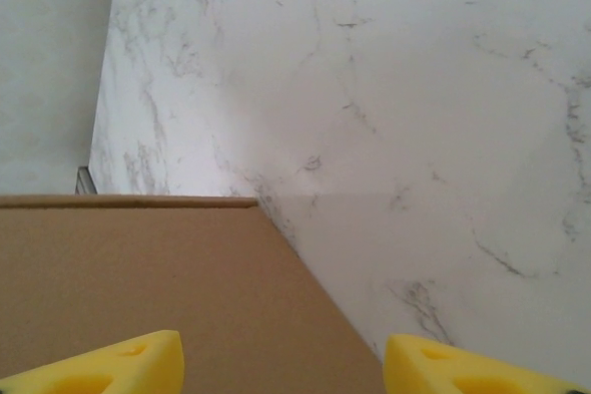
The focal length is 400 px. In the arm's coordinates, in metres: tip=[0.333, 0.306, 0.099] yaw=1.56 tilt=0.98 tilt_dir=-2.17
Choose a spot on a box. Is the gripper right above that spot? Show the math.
Box: pixel (68, 276)
Going straight down, the gripper lands at: (464, 303)
Offset right in the image ≈ -0.088 m
Offset up in the image ≈ 0.011 m
Image right, in the arm's axes = (cos(yaw), sin(yaw)) = (cos(1.56), sin(1.56)) = (0.011, 1.000)
Image up, in the arm's axes = (-sin(yaw), cos(yaw)) = (-1.000, 0.011)
Move = offset right · image right + offset up · image up = -0.088 · (0.011, 1.000) + 0.011 · (-1.000, 0.011) = (-0.012, -0.088) m
Target = tip + move = (0.333, 0.306) + (-0.012, -0.088) = (0.321, 0.218) m
Length of the move = √((-0.012)² + (-0.088)²) = 0.089 m
Lined up (within 0.02 m)? 0.089 ≥ 0.02, so no
